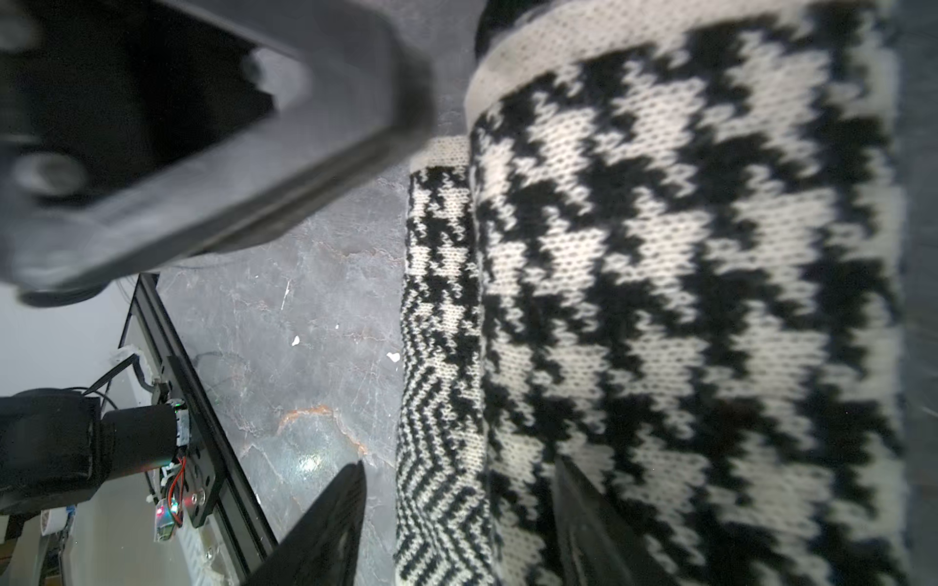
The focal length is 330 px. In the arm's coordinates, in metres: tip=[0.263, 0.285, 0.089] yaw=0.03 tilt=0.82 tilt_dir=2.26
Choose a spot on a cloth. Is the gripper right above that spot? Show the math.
Cloth: at (672, 212)
Spot straight below the gripper: (493, 460)
Error right in the picture ~ 0.057 m
Error up in the picture ~ 0.066 m
Picture right, in the arm's axes = (cos(yaw), sin(yaw)) = (cos(0.03), sin(0.03)) = (1.000, 0.030)
Picture up, in the arm's axes = (-sin(yaw), cos(yaw)) = (-0.030, 1.000)
Move = error right * picture right + error up * picture up = 0.057 * (1.000, 0.030) + 0.066 * (-0.030, 1.000) = (0.055, 0.068) m
New position = tip + move = (0.263, 0.285) + (0.055, 0.068) = (0.318, 0.353) m
Length of the move = sqrt(0.055**2 + 0.068**2) = 0.087 m
Lined up (within 0.02 m)? 0.087 >= 0.02, so no
